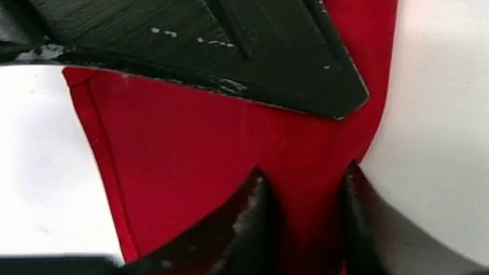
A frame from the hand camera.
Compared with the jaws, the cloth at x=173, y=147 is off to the left.
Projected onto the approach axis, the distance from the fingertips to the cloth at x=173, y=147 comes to 2.7 centimeters.
